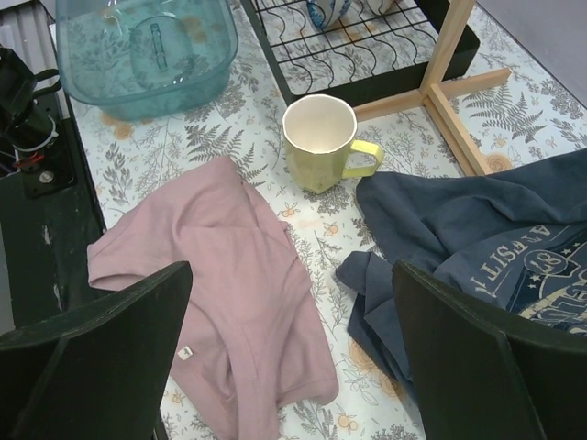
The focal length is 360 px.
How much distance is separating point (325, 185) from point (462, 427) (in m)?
0.378

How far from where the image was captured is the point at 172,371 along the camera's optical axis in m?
0.396

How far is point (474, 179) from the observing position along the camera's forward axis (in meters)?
0.434

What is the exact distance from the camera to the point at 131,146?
530 mm

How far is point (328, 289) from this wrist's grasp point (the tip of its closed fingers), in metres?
0.298

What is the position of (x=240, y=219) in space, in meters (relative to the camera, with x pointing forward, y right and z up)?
(0.442, -0.065, 0.006)

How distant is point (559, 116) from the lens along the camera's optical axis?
1.744 feet

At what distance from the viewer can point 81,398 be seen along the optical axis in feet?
0.239

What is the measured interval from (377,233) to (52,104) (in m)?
0.537

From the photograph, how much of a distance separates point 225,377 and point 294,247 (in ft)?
0.558

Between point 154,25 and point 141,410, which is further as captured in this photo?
point 154,25

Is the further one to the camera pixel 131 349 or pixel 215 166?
pixel 215 166

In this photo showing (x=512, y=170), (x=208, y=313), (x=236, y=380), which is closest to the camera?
(x=236, y=380)

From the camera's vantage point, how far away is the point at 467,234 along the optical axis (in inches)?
16.42

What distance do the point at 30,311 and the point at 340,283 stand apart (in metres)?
0.381

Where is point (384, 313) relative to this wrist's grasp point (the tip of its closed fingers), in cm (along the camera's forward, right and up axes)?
(21.8, 9.4, -7.2)

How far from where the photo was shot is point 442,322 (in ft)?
0.324

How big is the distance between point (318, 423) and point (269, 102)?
44.3 cm

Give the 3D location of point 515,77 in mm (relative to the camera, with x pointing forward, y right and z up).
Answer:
(564, 350, 232)

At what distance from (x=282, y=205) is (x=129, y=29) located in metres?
0.445

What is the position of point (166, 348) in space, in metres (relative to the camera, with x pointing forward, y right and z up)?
(0.121, -0.043, -0.042)

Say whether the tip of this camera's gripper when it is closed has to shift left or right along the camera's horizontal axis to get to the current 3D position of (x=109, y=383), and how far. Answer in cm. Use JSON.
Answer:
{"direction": "left", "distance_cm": 4.2}

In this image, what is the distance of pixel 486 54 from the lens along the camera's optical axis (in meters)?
0.586

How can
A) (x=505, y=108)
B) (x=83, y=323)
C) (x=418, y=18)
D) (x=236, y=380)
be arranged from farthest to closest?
(x=418, y=18) → (x=505, y=108) → (x=236, y=380) → (x=83, y=323)

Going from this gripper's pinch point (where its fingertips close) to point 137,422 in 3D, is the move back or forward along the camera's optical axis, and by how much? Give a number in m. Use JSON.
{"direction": "back", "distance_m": 0.051}

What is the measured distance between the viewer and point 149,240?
0.426 m

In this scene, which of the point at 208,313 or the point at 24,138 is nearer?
the point at 208,313
